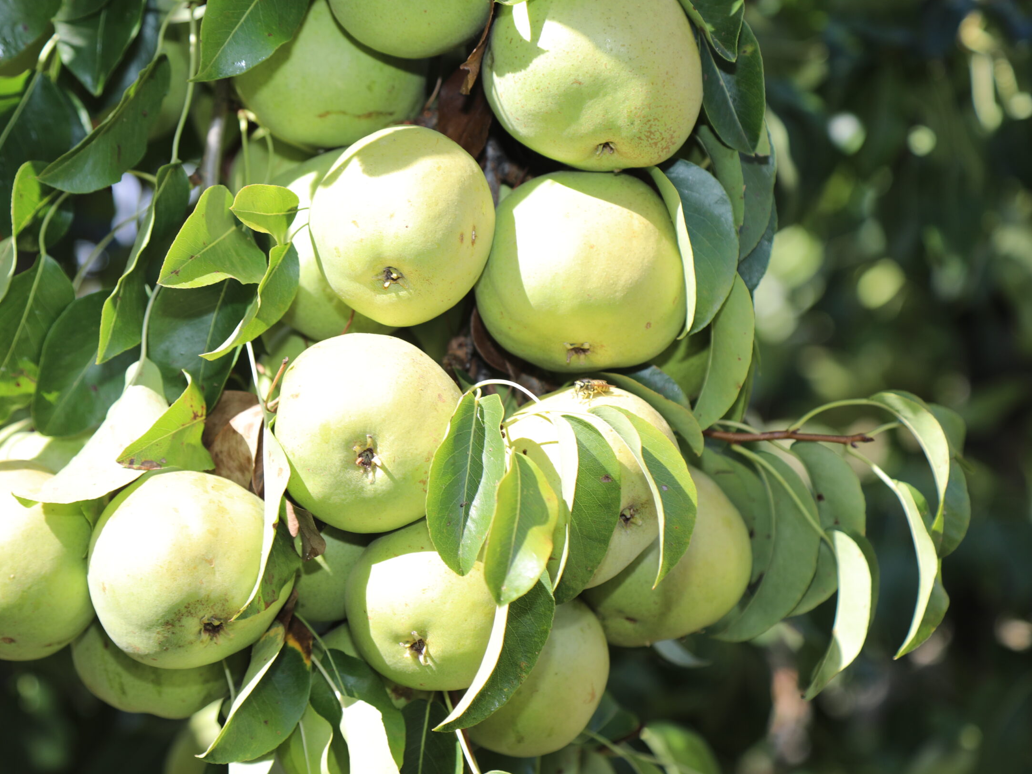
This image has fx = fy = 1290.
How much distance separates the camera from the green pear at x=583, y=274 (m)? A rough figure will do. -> approx. 0.40 metres
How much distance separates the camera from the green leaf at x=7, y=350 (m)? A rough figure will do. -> approx. 0.45 metres
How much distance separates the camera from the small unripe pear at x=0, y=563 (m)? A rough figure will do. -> approx. 0.39 metres
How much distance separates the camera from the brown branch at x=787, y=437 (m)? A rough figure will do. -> approx. 0.46 metres
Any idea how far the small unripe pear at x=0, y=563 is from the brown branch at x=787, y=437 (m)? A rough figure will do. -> approx. 0.27 metres
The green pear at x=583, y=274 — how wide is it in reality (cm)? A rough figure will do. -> approx. 6 centimetres
